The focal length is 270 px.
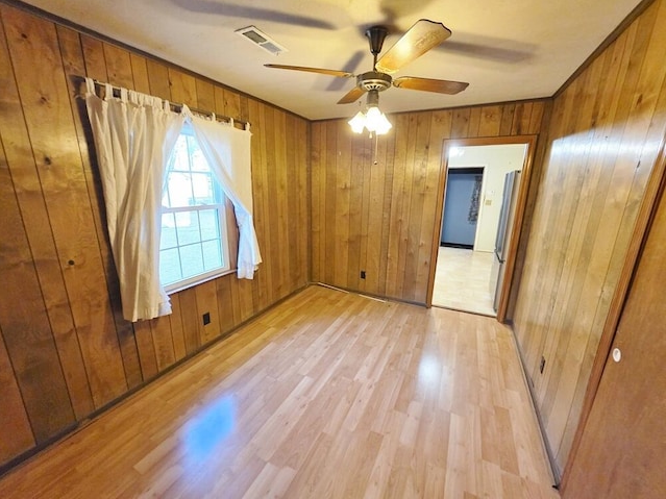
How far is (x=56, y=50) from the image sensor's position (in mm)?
1405

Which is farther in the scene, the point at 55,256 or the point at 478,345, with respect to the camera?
the point at 478,345

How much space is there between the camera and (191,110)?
80.8 inches

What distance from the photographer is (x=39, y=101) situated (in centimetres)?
136

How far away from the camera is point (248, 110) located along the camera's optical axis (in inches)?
102

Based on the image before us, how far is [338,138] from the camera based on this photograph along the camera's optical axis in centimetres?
347

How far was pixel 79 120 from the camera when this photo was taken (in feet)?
4.92

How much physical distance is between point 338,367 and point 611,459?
1629mm

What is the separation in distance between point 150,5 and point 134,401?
7.79 ft

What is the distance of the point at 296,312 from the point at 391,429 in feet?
5.85

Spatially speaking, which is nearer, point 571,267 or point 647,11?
point 647,11

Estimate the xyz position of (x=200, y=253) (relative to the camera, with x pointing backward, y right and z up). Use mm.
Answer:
(-2412, -1190, -38)

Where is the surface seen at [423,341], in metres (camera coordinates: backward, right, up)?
(-2.68, 0.91, -0.92)

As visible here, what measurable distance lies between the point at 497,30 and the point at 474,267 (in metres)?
4.43

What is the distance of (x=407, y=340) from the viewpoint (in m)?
2.70

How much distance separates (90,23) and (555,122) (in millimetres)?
3375

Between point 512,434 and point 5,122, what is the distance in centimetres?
322

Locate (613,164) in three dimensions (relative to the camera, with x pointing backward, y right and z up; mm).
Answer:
(-1275, 1330, 405)

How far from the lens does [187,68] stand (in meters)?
2.00

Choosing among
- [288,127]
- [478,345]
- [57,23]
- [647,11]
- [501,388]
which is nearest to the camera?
[647,11]

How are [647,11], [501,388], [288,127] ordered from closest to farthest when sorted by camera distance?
[647,11] < [501,388] < [288,127]

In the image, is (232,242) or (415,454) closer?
(415,454)

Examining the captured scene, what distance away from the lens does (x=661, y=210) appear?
36.6 inches
